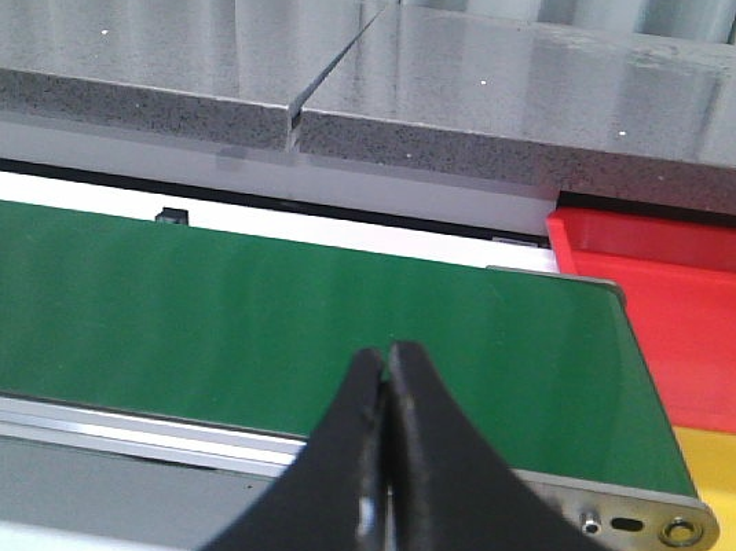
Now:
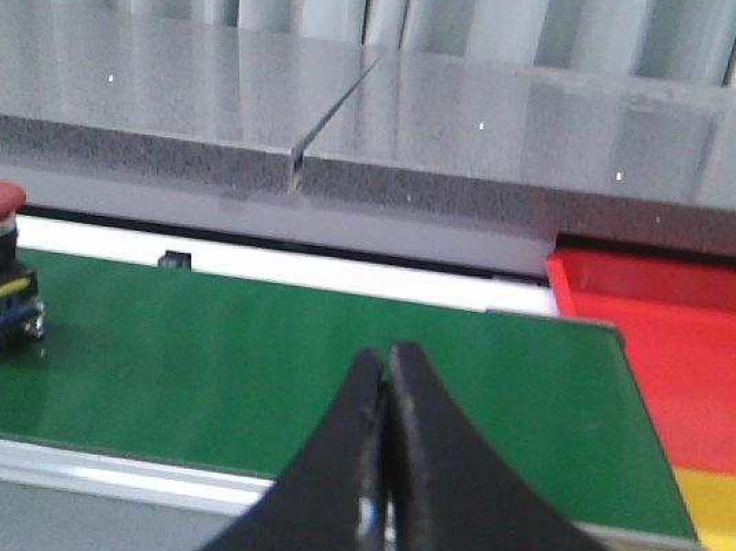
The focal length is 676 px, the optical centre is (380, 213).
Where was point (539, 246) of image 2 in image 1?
[541, 205]
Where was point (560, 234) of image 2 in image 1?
[562, 192]
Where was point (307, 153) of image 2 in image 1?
[305, 108]
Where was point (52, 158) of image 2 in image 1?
[45, 113]
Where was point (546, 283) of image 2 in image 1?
[547, 244]
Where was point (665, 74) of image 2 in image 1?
[669, 32]
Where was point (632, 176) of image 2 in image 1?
[635, 134]
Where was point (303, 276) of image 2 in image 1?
[301, 234]
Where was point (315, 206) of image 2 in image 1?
[314, 164]
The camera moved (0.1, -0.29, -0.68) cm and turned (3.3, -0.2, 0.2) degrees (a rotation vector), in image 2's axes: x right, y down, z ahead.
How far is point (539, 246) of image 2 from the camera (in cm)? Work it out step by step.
Same point in image 1: (541, 205)
Lens distortion: small
Without the rotation = (541, 205) rotated by (-3.3, 0.2, -0.2) degrees = (544, 243)
Shift in x = 544 - 539 = 5 px, too small to triangulate
Depth ≈ 56.6 cm
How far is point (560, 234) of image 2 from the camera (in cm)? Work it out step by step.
Same point in image 1: (562, 192)
Lens distortion: small
Without the rotation = (562, 192) rotated by (-3.3, 0.2, -0.2) degrees = (564, 230)
Shift in x = 564 - 560 = 4 px, too small to triangulate
Depth ≈ 55.5 cm
